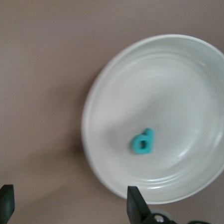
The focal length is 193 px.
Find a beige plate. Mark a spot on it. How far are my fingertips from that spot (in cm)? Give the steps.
Where the fingertips would meet: at (72, 190), depth: about 16.4 cm
Beige plate: at (99, 99), depth: about 21.4 cm
Forward = object depth - fingertip depth = 21.4 - 16.4 = 5.0 cm
Right of the fingertips: about 2.7 cm
Down from the fingertips: about -8.3 cm
Distance = sqrt(forward^2 + right^2 + down^2) = sqrt(5.0^2 + 2.7^2 + (-8.3)^2) = 10.1 cm
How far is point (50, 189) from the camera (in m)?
0.243
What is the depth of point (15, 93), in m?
0.218
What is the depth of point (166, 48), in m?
0.215
